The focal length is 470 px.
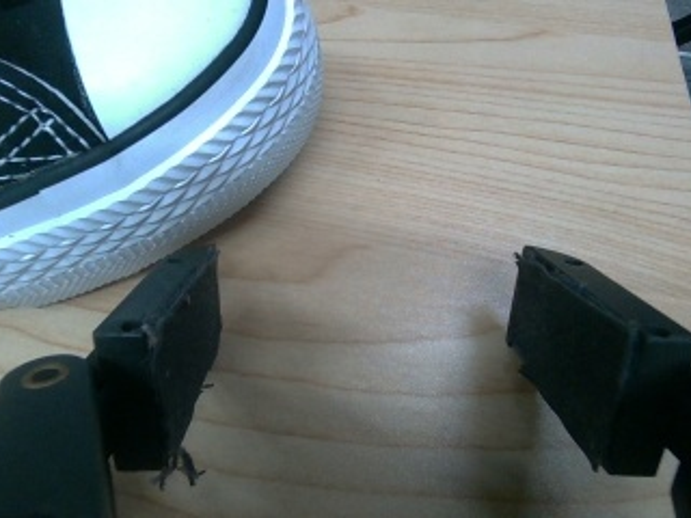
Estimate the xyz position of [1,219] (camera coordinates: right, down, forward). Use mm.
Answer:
(-59, -7, 77)

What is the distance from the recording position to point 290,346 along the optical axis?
105 mm

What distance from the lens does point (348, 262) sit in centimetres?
11.6

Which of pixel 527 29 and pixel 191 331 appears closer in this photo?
pixel 191 331

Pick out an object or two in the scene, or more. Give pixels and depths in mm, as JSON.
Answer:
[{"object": "sneaker", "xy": [130, 139], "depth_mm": 81}]

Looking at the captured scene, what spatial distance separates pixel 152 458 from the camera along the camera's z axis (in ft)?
0.213

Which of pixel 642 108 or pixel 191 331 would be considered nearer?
pixel 191 331

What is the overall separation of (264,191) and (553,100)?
9.3 centimetres

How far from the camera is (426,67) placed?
0.499 ft

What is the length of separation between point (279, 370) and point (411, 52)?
0.113 meters

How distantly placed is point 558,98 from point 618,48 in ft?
0.115

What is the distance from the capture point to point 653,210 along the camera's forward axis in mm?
128

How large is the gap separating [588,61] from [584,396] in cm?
12.7

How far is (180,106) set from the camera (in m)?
0.082

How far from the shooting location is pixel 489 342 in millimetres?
107

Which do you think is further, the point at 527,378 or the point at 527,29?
the point at 527,29

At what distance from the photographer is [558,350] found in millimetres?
78

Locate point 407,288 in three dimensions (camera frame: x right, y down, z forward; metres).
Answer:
(0.014, 0.007, 0.113)
